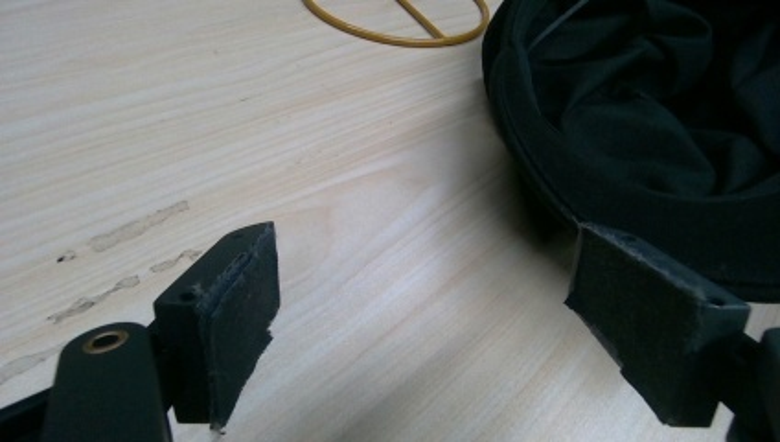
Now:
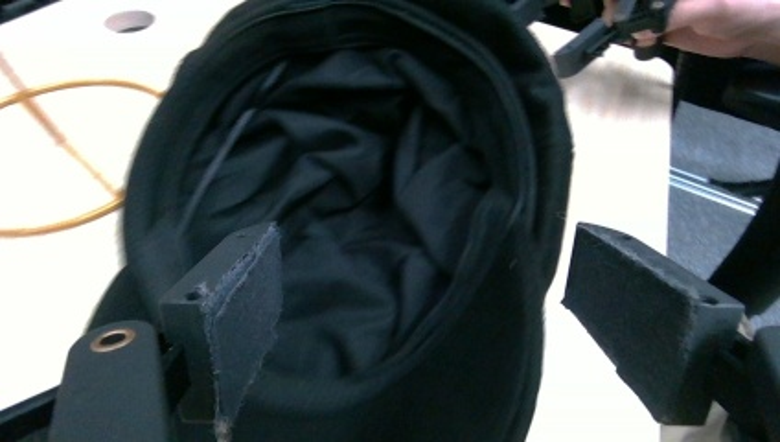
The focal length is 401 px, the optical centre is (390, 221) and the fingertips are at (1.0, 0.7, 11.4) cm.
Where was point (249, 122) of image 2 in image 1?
out of view
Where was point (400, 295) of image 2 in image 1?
[723, 167]
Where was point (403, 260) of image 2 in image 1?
[728, 142]
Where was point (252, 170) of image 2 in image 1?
[590, 35]
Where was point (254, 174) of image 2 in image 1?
[591, 38]
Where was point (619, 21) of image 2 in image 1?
out of view
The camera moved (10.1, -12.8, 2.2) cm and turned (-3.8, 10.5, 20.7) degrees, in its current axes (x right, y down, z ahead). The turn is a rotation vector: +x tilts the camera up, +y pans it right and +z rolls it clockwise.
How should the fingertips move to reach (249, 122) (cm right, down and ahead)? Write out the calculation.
In image 1: out of view, so can't triangulate
Depth by eye ≈ 22.1 cm
Right of the camera = (x − centre x) × depth ÷ focal length = (249 − 390) × 22.1 ÷ 401 = -7.8 cm
Down from the camera = (y − centre y) × depth ÷ focal length = (122 − 221) × 22.1 ÷ 401 = -5.5 cm
From the fingertips = (right, down, depth) − fingertips = (-7.8, -5.5, 22.1) − (1.0, 0.7, 11.4) = (-8.8, -6.2, 10.7) cm
Between the fingers? no
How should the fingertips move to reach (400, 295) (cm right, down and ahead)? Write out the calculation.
In image 1: (723, 167)
Lens distortion: small
Corrected for the turn = (723, 167) rotated by (3.8, -10.5, -20.7) degrees = (581, 56)
Parallax in y = 56 − 295 = -239 px
Pixels from centre = 56 − 221 = -165 px
Depth = (focal length × move down − pixels from centre × move ahead) ÷ parallax = (401 × (-12.8) − (-165) × 2.2) ÷ (-239) = (-5132.8 − (-363)) ÷ (-239) = -4769.8 ÷ (-239) = 20.0 cm
Right of the camera = (x − centre x) × depth ÷ focal length = (400 − 390) × 20.0 ÷ 401 = 0.5 cm
Down from the camera = (y − centre y) × depth ÷ focal length = (295 − 221) × 20.0 ÷ 401 = 3.7 cm
From the fingertips = (right, down, depth) − fingertips = (0.5, 3.7, 20.0) − (1.0, 0.7, 11.4) = (-0.5, 3.0, 8.6) cm
Between the fingers? no
